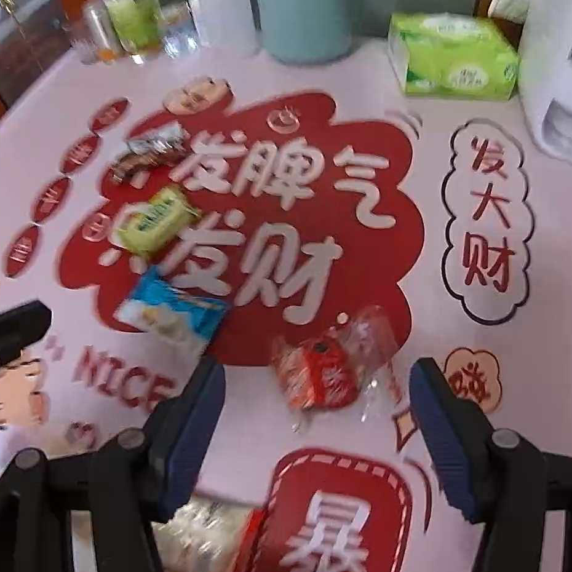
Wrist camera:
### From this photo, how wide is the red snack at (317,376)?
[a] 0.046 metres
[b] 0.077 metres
[a] 0.046 metres

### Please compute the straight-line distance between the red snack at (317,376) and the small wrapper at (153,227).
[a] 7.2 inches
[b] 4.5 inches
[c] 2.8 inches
[a] 7.2 inches

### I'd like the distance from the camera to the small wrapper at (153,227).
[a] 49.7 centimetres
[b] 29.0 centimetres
[b] 29.0 centimetres

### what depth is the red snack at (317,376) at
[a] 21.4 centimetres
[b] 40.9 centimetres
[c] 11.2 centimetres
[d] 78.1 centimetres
[a] 21.4 centimetres

